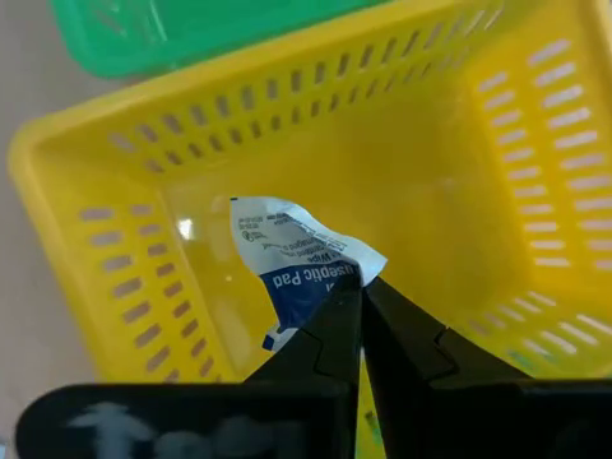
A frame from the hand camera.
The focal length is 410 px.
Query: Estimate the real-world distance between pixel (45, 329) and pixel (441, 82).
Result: About 177 millimetres, straight-line.
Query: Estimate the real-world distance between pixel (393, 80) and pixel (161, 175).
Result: About 86 millimetres, straight-line.
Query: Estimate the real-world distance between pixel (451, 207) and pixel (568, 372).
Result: About 70 millimetres, straight-line.
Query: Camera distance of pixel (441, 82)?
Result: Depth: 156 millimetres.
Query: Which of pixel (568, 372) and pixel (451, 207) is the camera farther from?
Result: Pixel (451, 207) is further away.
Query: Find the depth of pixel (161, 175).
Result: It's roughly 146 millimetres from the lens.
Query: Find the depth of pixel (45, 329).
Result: About 162 millimetres.
